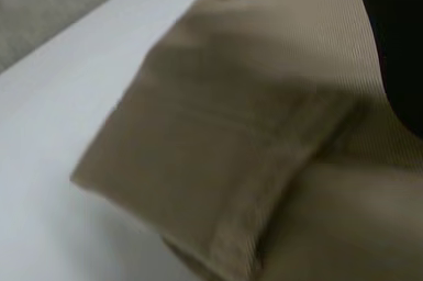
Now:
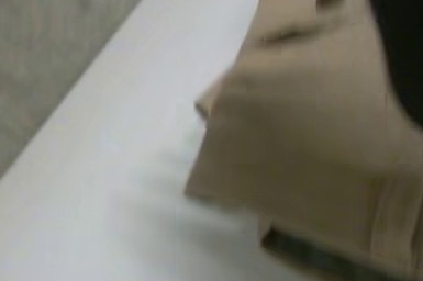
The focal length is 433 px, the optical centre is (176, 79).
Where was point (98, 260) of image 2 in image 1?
[23, 191]
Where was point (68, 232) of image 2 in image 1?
[5, 159]
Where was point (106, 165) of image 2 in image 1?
[64, 106]
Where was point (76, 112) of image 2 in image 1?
[54, 55]
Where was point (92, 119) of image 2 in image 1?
[68, 63]
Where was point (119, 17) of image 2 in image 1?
out of view
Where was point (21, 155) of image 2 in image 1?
out of view
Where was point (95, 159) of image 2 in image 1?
[55, 99]
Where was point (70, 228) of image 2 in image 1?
[8, 156]
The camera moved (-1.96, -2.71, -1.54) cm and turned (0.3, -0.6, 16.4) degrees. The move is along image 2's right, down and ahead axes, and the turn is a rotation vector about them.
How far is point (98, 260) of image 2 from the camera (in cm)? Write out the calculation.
Match in image 1: (23, 191)
Lens distortion: small
Without the rotation = (23, 191) rotated by (-0.3, 0.6, -16.4) degrees = (66, 231)
Shift in x = 66 − 98 = -32 px
Pixels from centre = 66 − 176 = -110 px
Depth = (focal length × move right − pixels from centre × move ahead) ÷ shift = (433 × (-1.96) − (-110) × (-1.54)) ÷ (-32) = (-848.68 − 169.4) ÷ (-32) = -1018.08 ÷ (-32) = 31.8 cm
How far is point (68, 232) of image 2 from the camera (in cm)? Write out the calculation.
Match in image 1: (5, 159)
Lens distortion: small
Without the rotation = (5, 159) rotated by (-0.3, 0.6, -16.4) degrees = (40, 205)
Shift in x = 40 − 68 = -28 px
Pixels from centre = 40 − 176 = -136 px
Depth = (focal length × move right − pixels from centre × move ahead) ÷ shift = (433 × (-1.96) − (-136) × (-1.54)) ÷ (-28) = (-848.68 − 209.44) ÷ (-28) = -1058.12 ÷ (-28) = 37.8 cm
